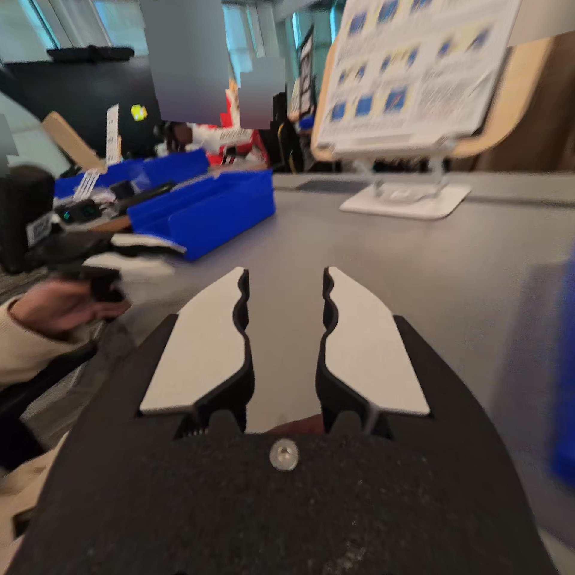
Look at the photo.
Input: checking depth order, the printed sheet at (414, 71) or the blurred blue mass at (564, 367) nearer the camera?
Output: blurred blue mass
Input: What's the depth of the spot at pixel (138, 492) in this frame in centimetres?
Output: 4.4
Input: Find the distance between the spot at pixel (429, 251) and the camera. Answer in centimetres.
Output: 36.2
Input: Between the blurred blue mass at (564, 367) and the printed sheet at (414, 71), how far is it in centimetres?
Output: 44.3
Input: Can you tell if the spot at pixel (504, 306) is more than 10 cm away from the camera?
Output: Yes.
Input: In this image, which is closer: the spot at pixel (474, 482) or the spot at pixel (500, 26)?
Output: spot at pixel (474, 482)
